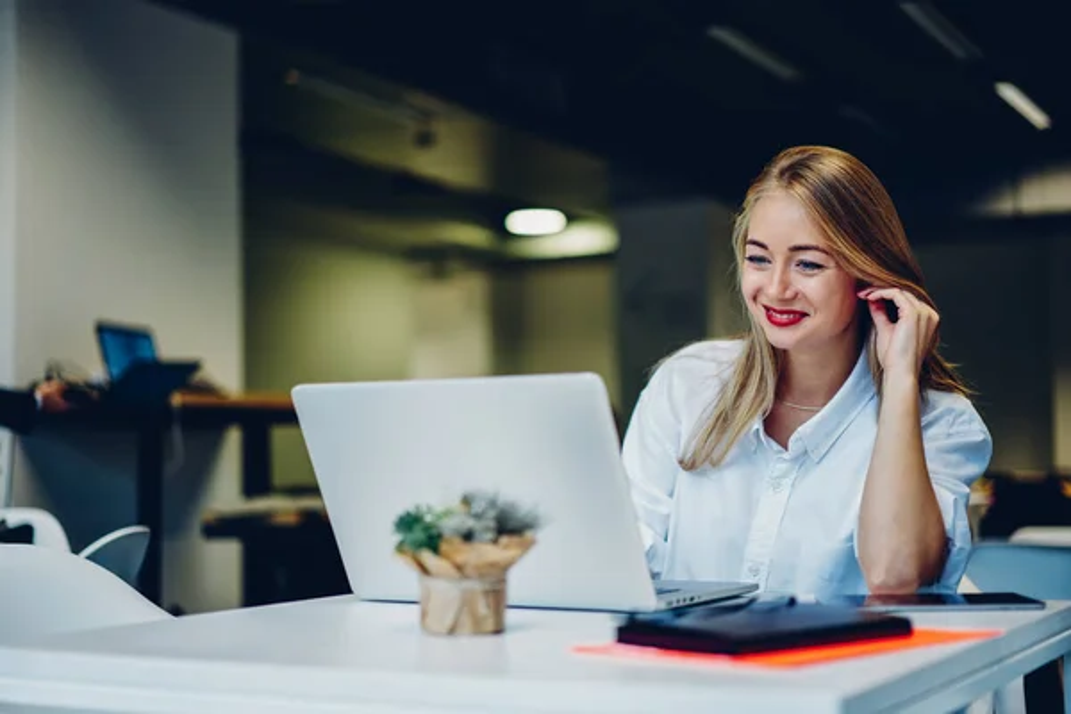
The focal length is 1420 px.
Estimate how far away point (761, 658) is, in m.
1.133
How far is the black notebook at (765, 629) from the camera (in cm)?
114.9
